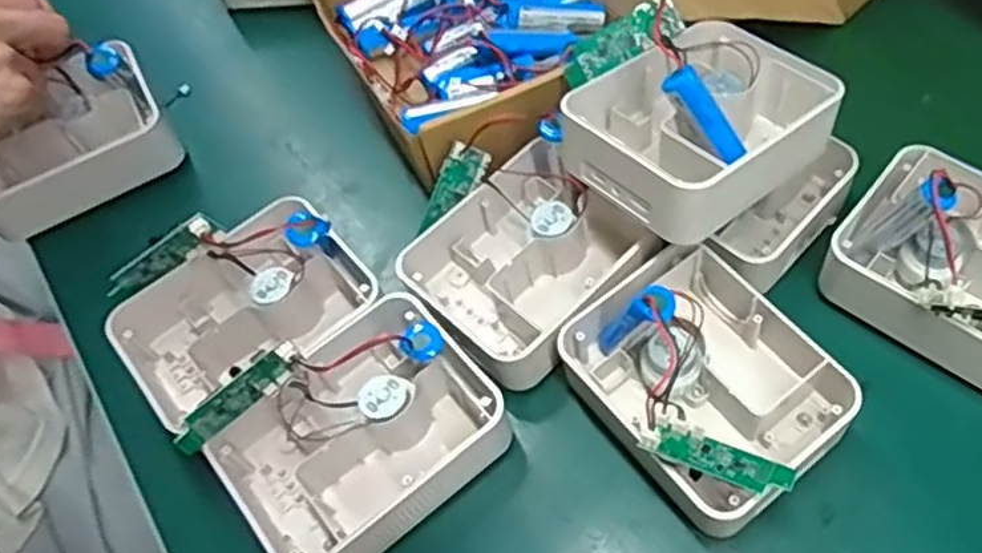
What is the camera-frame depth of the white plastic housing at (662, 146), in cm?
43.7
